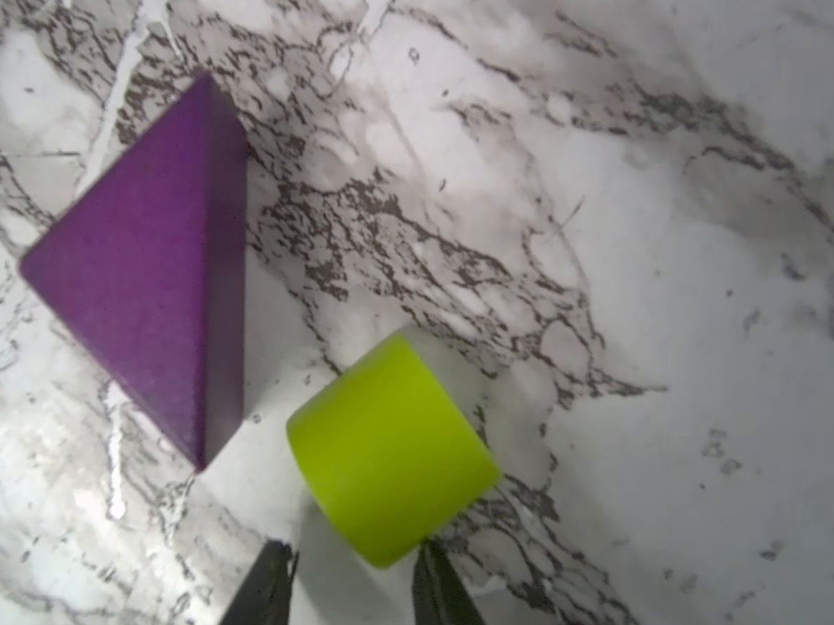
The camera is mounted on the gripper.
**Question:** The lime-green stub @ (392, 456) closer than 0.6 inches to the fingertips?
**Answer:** no

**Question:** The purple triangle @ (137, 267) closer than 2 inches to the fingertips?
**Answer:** no

